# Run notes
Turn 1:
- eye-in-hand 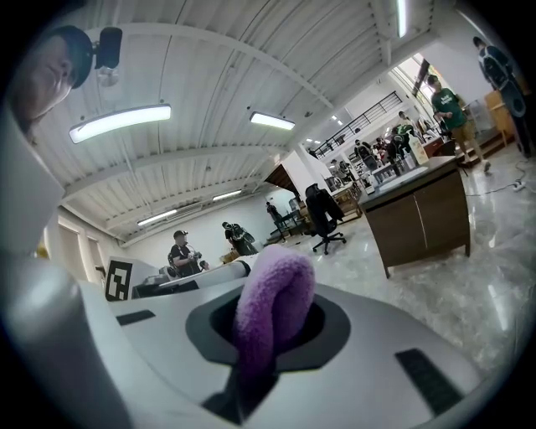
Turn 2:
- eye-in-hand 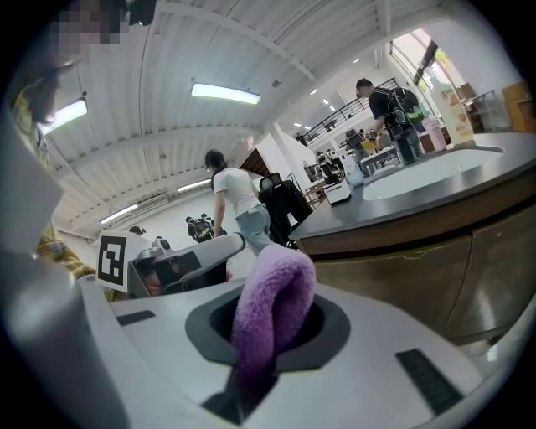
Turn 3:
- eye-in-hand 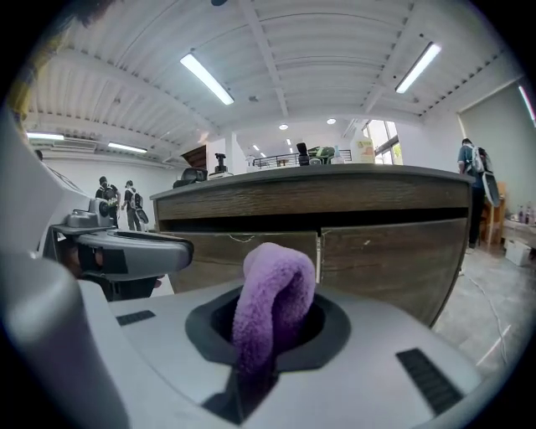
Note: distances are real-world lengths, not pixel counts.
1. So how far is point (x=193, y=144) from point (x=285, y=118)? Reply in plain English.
The actual distance between point (x=193, y=144) and point (x=285, y=118) is close to 2.84 meters.
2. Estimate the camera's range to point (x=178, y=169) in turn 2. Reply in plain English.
The depth of point (x=178, y=169) in turn 2 is 2.98 meters.
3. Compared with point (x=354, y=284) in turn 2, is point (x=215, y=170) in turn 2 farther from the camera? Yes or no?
yes
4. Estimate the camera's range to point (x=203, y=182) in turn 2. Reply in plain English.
By my estimate, point (x=203, y=182) in turn 2 is 3.84 meters from the camera.
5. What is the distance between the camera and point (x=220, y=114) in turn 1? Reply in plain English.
Relative to the camera, point (x=220, y=114) in turn 1 sits at a depth of 1.70 meters.
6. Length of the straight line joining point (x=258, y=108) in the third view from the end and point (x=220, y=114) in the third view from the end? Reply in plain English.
Point (x=258, y=108) in the third view from the end and point (x=220, y=114) in the third view from the end are 0.73 meters apart.
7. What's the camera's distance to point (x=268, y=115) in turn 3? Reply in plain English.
Point (x=268, y=115) in turn 3 appears at a camera distance of 2.62 meters.
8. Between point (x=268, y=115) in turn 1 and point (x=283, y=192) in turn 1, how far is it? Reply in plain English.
The direct distance between point (x=283, y=192) in turn 1 and point (x=268, y=115) in turn 1 works out to 3.91 meters.
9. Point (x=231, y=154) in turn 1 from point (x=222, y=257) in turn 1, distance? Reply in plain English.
Point (x=222, y=257) in turn 1 lies at a distance from point (x=231, y=154) in turn 1 of about 3.55 meters.
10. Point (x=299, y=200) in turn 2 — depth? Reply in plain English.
Point (x=299, y=200) in turn 2 sits 1.50 meters from the camera.
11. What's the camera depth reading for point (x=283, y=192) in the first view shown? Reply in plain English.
Point (x=283, y=192) in the first view shown sits 5.68 meters from the camera.
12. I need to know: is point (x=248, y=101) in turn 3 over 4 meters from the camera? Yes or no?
no
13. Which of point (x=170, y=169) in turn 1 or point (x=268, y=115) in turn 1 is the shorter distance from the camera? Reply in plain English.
Point (x=170, y=169) in turn 1 and point (x=268, y=115) in turn 1 differ in depth, and the closer of them is point (x=268, y=115) in turn 1.
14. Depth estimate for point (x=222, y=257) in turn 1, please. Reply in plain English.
The distance from the camera to point (x=222, y=257) in turn 1 is 4.47 meters.
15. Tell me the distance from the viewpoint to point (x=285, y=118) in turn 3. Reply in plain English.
The distance between the camera and point (x=285, y=118) in turn 3 comes out to 2.55 meters.
